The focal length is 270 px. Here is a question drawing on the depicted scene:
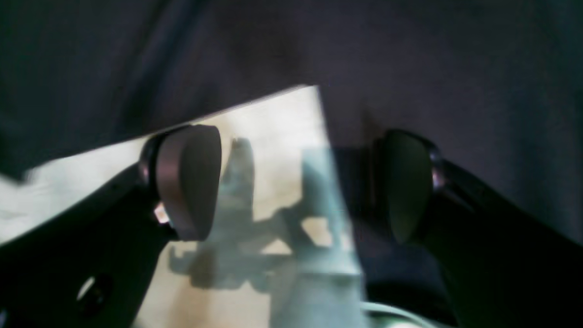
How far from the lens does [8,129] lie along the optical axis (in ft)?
0.560

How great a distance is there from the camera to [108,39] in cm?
14.9

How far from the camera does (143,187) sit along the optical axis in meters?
0.072

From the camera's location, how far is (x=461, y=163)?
0.128 m

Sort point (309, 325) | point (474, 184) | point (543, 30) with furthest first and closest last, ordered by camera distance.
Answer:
point (309, 325), point (543, 30), point (474, 184)

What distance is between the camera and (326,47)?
13.1 centimetres

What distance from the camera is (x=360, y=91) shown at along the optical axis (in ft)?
0.429

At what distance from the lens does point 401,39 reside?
125 millimetres

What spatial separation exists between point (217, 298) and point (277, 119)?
0.116m

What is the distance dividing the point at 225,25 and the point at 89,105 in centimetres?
9.4

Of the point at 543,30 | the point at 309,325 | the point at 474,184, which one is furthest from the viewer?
the point at 309,325

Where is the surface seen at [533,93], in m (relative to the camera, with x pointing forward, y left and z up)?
(0.118, -0.110, 0.032)

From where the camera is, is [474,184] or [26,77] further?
[26,77]

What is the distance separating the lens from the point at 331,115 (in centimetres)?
13.5

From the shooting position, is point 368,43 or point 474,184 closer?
point 474,184

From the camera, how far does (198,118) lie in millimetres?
148

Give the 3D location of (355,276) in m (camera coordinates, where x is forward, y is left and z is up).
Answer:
(0.146, -0.036, -0.063)

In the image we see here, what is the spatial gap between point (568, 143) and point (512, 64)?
0.045m

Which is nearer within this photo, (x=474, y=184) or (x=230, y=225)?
(x=474, y=184)

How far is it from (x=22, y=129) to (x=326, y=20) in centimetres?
19.5

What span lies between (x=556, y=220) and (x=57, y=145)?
279 mm

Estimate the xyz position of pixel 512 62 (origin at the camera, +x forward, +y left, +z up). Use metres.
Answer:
(0.118, -0.100, 0.046)

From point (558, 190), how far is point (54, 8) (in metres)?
0.281
